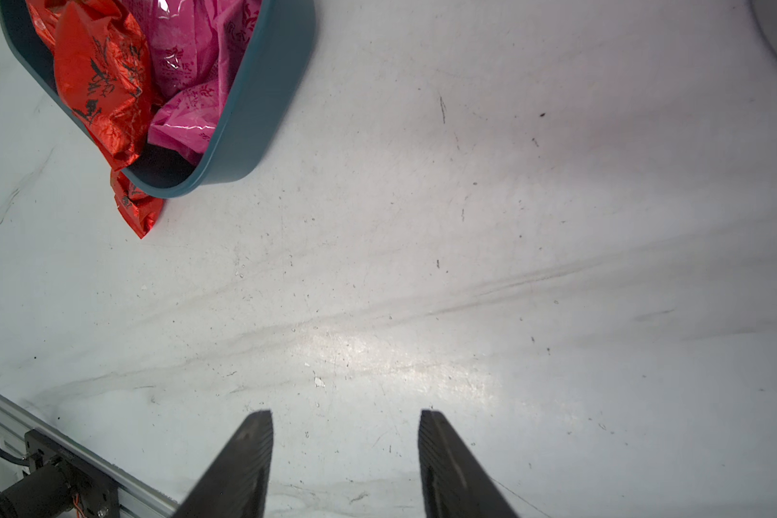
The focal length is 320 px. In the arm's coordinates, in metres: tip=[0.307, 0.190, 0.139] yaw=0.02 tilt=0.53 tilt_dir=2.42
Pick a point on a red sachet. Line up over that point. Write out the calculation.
Red sachet: pixel (103, 76)
Where the gripper would land: (427, 310)
Error right in the picture ≈ -0.173 m
Error up in the picture ≈ 0.130 m
Picture right, in the arm's axes = (cos(yaw), sin(yaw)) = (cos(0.02), sin(0.02)) = (1.000, 0.020)
Picture up, in the arm's axes = (-sin(yaw), cos(yaw)) = (-0.020, 1.000)
Move = error right × picture right + error up × picture up = -0.173 × (1.000, 0.020) + 0.130 × (-0.020, 1.000) = (-0.176, 0.127) m
Goal = tip + move = (0.307, 0.190) + (-0.176, 0.127) = (0.131, 0.317) m
Length of the move = √((-0.176)² + 0.127²) = 0.217 m
Already lined up (within 0.02 m)? 0.217 ≥ 0.02, so no
